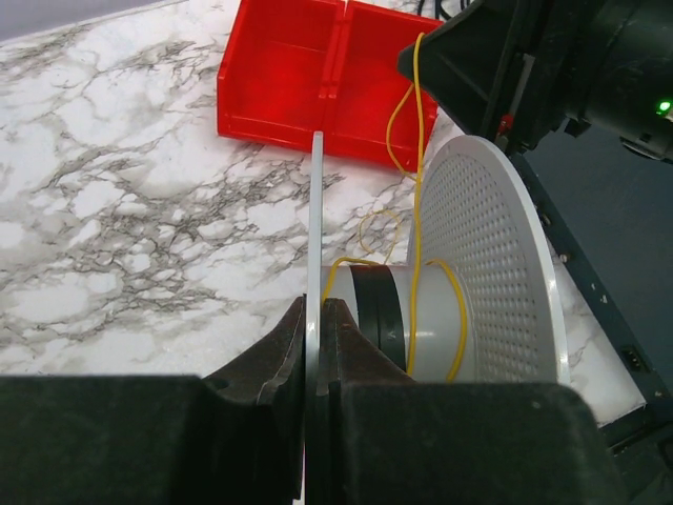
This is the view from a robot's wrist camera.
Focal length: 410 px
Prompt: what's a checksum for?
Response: It's a small value computed from data so you can detect whether the data got corrupted or changed.

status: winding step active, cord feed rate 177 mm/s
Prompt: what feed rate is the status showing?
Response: The cord feed rate is 177 mm/s.

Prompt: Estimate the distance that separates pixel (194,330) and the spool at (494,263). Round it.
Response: 38 centimeters or so.

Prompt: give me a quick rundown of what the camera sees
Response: A spool-like part with yellow cord on it sits on a marble-patterned surface, right in front of the dark gripper jaws. Another black device reaches in from the top right with the cord running up to it. There's an open red bin behind.

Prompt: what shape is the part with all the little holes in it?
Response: It's a flat round disc, seen at an angle.

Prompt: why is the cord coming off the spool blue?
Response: It's yellow, not blue.

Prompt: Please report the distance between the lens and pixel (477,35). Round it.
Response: About 19 centimeters from the camera.

